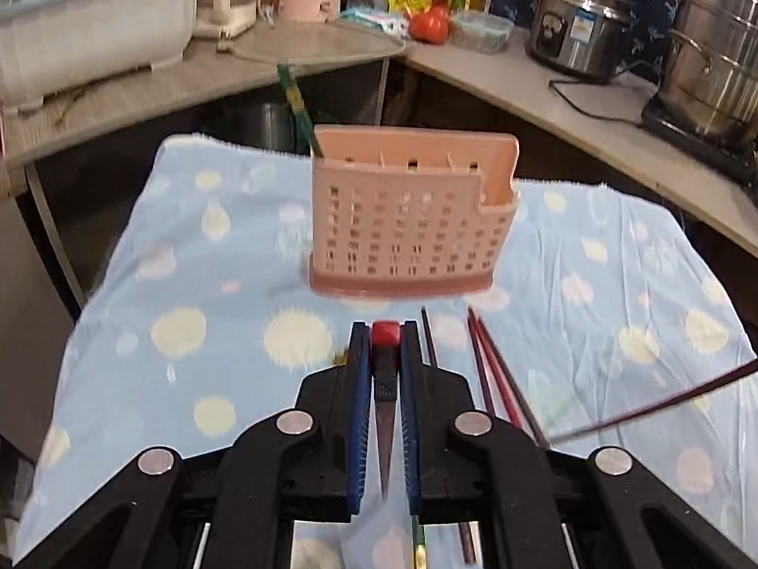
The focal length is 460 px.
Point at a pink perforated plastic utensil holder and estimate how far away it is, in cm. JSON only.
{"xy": [414, 212], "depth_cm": 37.5}
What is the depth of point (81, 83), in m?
0.58
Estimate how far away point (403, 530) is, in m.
0.26
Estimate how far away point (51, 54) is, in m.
0.50
